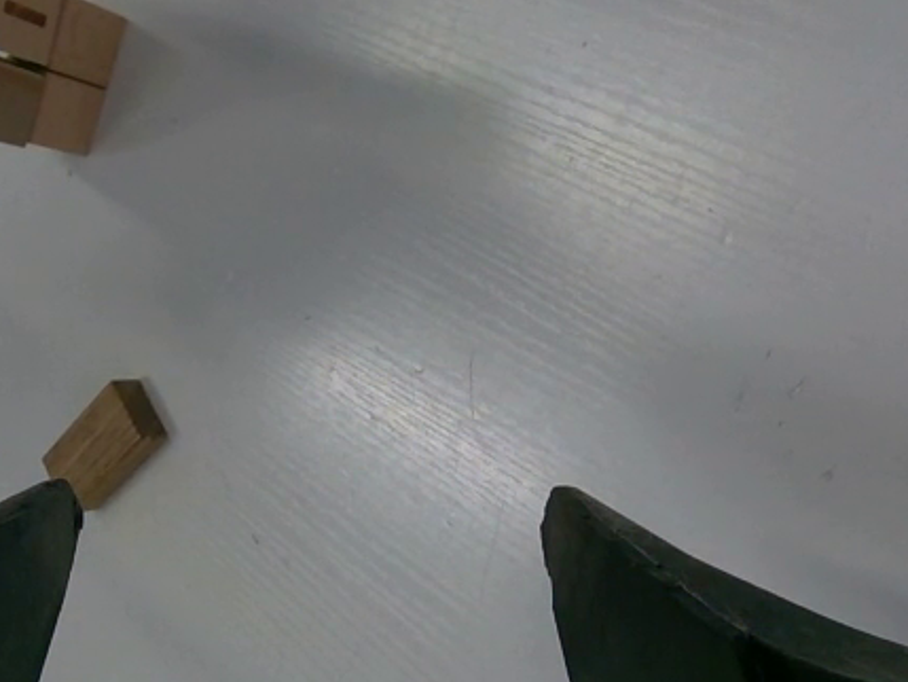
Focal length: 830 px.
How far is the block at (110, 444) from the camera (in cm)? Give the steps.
True span ≈ 3.3 cm
Edge pixels: (82, 416), (136, 470)
Apparent span = sqrt((136 - 82)^2 + (470 - 416)^2) = 76 px
Distance = focal length * true span / apparent span = 830 * 3.3 / 76 = 36.0 cm
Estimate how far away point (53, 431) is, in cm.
38.1
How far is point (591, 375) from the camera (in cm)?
24.1
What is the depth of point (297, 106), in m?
0.297
